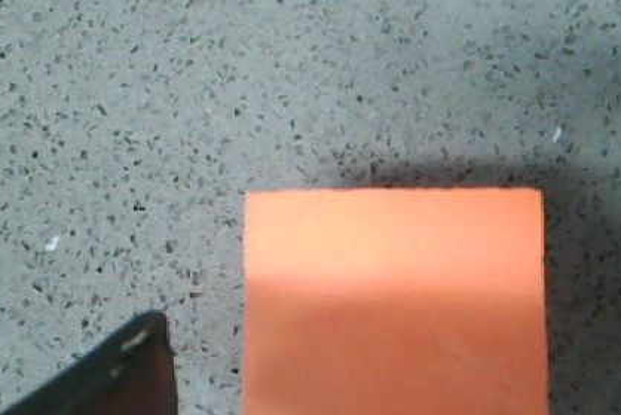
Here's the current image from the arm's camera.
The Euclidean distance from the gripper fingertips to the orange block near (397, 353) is 2.5 cm.
